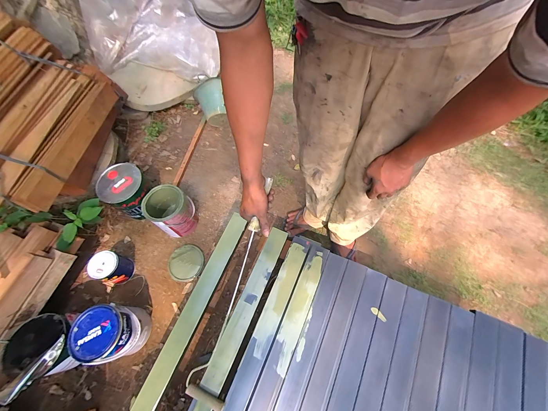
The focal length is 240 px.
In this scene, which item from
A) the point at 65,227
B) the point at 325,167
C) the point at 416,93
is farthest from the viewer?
the point at 65,227

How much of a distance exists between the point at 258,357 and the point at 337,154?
23.55 inches

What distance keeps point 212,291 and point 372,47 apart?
705 millimetres

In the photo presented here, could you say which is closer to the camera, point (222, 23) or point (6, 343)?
point (222, 23)

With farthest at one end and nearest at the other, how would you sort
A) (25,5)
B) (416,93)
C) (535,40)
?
(25,5) → (416,93) → (535,40)

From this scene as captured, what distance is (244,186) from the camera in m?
0.52

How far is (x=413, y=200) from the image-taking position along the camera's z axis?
1.11m

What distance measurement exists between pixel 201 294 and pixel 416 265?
0.83 m

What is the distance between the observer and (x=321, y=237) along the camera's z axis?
1.03 m

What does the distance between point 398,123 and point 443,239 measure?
751mm

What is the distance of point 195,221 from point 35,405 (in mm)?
847

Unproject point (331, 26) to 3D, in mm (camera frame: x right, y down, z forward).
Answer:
(104, -321, 427)

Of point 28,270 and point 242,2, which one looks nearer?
point 242,2

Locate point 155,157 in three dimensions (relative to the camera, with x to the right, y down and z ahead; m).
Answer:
(-0.626, -0.256, 1.258)

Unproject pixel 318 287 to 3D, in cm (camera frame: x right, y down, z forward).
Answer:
(13.1, 24.1, 69.9)

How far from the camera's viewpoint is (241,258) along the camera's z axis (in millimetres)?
1020

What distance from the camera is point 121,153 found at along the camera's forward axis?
1214 mm

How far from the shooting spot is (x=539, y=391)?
0.57m

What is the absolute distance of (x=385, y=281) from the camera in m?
0.69

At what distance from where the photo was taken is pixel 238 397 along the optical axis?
0.61m

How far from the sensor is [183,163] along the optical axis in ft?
4.03

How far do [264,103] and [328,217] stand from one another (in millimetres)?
632

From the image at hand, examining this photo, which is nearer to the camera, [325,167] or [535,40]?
[535,40]
